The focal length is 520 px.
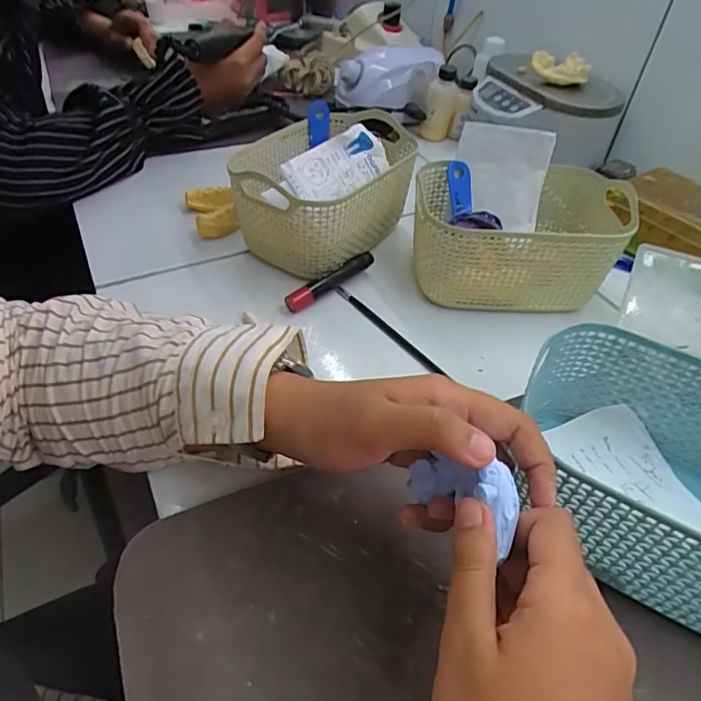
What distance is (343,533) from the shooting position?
0.29 m

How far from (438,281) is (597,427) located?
0.533 ft

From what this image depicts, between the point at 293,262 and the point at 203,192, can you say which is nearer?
the point at 293,262

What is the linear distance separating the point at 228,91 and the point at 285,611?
2.068 feet

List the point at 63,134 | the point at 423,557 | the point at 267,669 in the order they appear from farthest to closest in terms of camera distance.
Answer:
the point at 63,134
the point at 423,557
the point at 267,669

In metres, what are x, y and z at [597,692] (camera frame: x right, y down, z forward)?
(0.078, 0.108, 0.165)

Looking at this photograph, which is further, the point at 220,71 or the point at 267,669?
the point at 220,71

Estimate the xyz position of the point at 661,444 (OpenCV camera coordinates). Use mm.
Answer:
(198, 60, 331)

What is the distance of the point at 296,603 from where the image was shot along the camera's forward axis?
0.27 meters

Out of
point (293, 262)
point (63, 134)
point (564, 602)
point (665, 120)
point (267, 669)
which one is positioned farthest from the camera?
point (665, 120)

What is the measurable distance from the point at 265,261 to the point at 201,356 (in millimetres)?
207

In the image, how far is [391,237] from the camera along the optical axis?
514mm

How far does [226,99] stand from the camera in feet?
2.24

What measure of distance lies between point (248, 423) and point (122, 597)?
0.11 m

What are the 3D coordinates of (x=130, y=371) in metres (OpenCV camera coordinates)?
(-0.121, 0.012, 0.286)

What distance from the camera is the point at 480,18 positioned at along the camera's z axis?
731mm

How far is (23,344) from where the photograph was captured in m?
0.31

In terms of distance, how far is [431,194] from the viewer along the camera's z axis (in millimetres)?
470

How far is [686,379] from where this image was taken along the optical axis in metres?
0.30

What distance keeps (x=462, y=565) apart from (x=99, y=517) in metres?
0.98

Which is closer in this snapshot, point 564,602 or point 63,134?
point 564,602

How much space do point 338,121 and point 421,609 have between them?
1.456ft

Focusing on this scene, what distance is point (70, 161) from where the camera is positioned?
1.677 feet
